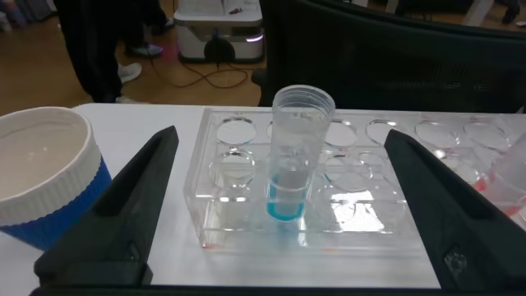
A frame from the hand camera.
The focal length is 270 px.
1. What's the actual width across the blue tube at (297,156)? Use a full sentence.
From the image, the width of the blue tube at (297,156) is estimated at 0.028 m.
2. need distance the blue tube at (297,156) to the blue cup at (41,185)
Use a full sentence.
The Euclidean distance from the blue tube at (297,156) to the blue cup at (41,185) measures 0.128 m.
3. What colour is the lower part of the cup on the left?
Blue
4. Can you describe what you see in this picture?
My black gripper fingers are open over a white table, where a clear rack holds a transparent tube with blue liquid in it, with a blue and white cup on the left and a person's legs in the background.
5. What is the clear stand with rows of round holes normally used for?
Holding test tubes upright
